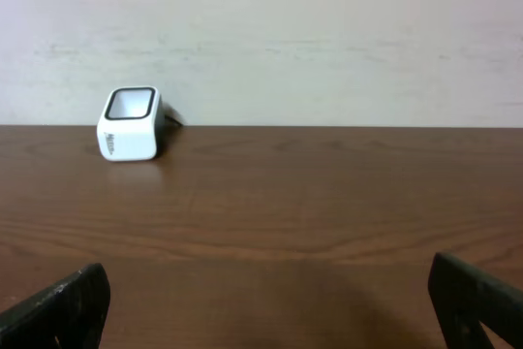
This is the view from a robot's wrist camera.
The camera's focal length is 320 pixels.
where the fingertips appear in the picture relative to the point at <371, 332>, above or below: above
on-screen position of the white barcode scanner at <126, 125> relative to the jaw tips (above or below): above
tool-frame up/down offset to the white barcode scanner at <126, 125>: down 5.7 cm
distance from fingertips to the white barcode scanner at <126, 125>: 43.4 cm
